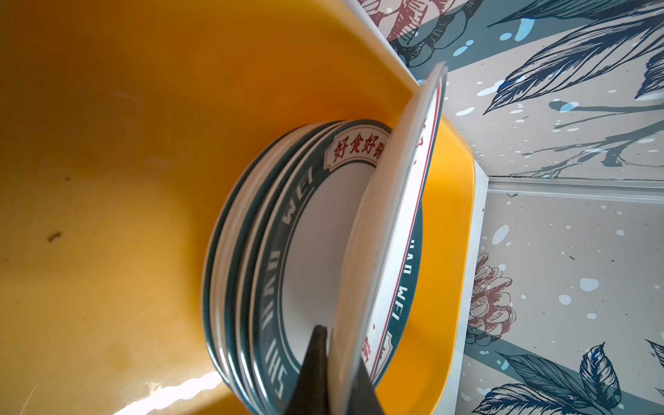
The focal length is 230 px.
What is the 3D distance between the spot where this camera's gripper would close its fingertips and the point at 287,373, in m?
0.03

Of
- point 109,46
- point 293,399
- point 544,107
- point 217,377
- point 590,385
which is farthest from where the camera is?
point 590,385

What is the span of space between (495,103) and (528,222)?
0.49 m

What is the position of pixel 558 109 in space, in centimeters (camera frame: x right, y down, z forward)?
(33.9, -13.0, 34.8)

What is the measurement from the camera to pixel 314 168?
0.11 metres

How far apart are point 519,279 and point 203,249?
0.83 metres

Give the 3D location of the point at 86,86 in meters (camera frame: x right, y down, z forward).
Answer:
(-0.091, -0.040, 0.086)

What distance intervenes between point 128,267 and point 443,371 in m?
0.30

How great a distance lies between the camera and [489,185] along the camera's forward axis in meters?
0.74

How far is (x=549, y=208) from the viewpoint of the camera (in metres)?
0.65

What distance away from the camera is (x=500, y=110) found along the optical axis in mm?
372

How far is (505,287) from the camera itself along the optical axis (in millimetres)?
683

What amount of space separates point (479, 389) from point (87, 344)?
3.056ft

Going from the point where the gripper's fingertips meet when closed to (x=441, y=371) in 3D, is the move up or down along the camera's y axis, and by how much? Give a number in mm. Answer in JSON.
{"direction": "down", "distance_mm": 123}

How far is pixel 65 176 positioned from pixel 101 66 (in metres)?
0.04

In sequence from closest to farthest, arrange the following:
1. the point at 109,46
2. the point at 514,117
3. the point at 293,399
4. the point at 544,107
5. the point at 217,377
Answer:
the point at 293,399 < the point at 109,46 < the point at 217,377 < the point at 544,107 < the point at 514,117

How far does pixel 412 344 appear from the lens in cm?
28.2

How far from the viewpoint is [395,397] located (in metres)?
0.23

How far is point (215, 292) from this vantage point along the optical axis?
0.317ft

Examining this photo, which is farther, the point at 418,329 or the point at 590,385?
the point at 590,385

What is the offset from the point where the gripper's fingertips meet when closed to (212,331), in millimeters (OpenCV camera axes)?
(-50, 1, 7)

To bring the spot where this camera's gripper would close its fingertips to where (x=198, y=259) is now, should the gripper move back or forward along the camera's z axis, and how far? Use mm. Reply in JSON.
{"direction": "forward", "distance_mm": 28}

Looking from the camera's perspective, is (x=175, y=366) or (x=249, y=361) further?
(x=175, y=366)

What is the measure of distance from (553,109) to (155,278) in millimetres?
508

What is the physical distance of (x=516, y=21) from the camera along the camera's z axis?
22.0 cm

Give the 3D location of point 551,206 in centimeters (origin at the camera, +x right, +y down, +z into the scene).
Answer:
(60.8, 1.2, 64.3)

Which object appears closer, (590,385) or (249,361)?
(249,361)
